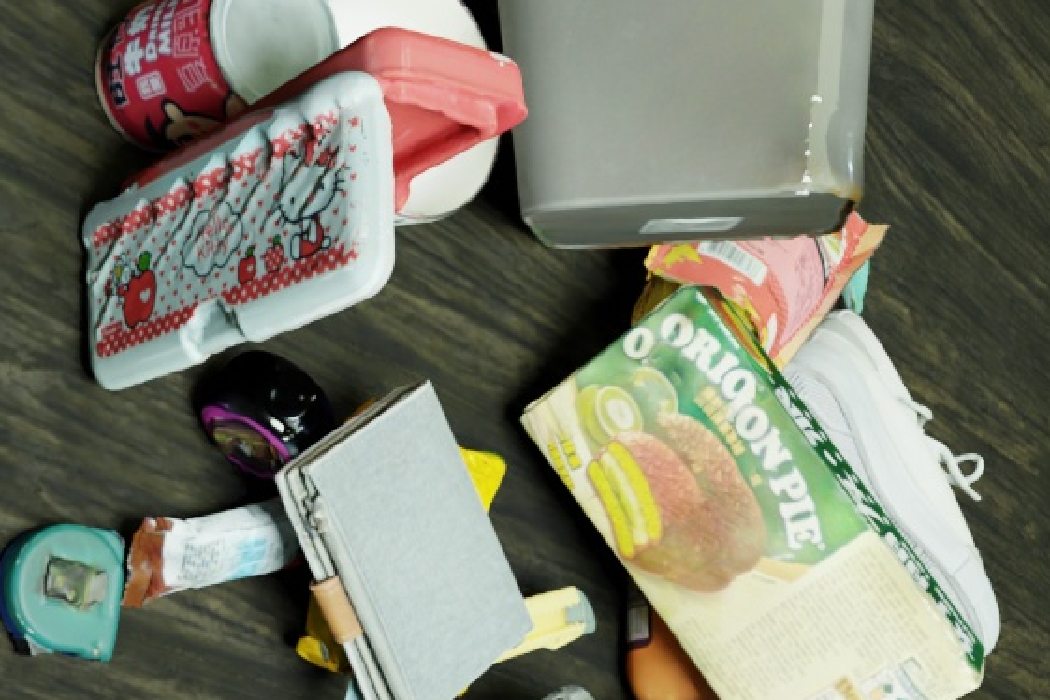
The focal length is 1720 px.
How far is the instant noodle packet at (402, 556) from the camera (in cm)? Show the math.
Edges: (342, 424), (455, 699)
Real size: about 14.3 cm
Size in the image = sqrt((455 - 342)^2 + (699 - 424)^2) = 297 px
Depth = focal length * real size / size in the image = 1720 * 14.3 / 297 = 82.8 cm
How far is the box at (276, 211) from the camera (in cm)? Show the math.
Edges: (85, 337), (519, 74)
Real size: about 20.0 cm
Size in the image = sqrt((519 - 85)^2 + (337 - 74)^2) = 507 px
Depth = focal length * real size / size in the image = 1720 * 20.0 / 507 = 67.9 cm
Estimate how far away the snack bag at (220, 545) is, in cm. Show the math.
Edges: (126, 567), (291, 525)
Real size: about 7.6 cm
Size in the image = sqrt((291 - 126)^2 + (567 - 525)^2) = 170 px
Depth = focal length * real size / size in the image = 1720 * 7.6 / 170 = 76.9 cm
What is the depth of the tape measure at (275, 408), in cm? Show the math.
Edges: (223, 362), (297, 455)
Real size: about 5.2 cm
Size in the image = sqrt((297 - 223)^2 + (455 - 362)^2) = 119 px
Depth = focal length * real size / size in the image = 1720 * 5.2 / 119 = 75.2 cm
